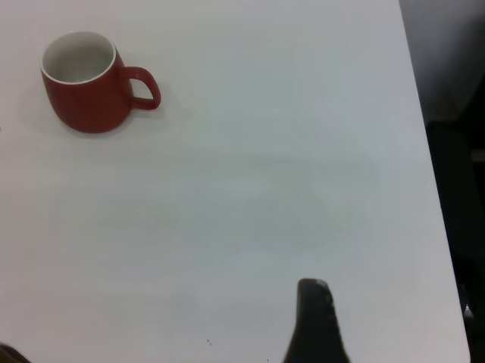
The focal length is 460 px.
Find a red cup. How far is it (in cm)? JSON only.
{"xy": [83, 83], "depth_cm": 48.0}
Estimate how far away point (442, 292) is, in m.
0.474
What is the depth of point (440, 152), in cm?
79.4
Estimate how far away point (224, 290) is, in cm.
46.8
